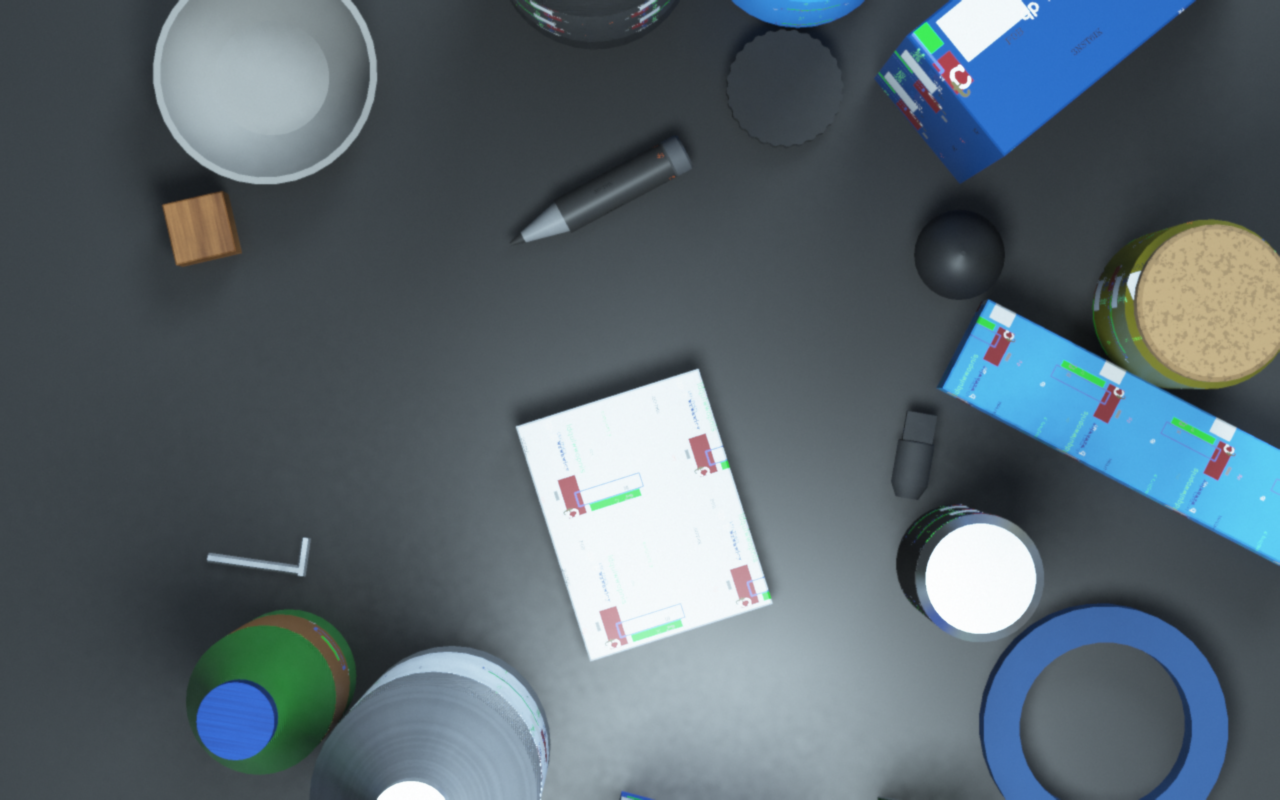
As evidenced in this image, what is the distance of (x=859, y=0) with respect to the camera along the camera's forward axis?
5.594 ft

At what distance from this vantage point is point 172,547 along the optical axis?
175.1 centimetres

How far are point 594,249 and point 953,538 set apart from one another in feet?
0.77

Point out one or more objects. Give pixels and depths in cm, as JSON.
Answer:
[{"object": "plug", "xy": [914, 456], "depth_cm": 173.5}, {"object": "marker", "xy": [610, 191], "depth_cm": 173.3}]

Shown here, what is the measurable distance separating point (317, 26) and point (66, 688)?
31.5 cm

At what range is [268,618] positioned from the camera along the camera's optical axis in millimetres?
1685

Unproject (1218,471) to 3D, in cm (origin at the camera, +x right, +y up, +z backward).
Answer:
(25.2, -3.1, -171.2)

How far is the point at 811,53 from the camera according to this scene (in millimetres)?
1737

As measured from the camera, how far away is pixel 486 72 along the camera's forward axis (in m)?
1.75

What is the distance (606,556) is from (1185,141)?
1.041ft

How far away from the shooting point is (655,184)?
1737mm

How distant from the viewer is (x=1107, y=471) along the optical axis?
171.2cm

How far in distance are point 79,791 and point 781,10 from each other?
0.47m

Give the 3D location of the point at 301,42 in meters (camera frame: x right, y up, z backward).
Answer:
(-0.150, 0.159, -1.746)

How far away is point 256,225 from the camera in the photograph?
5.742 ft
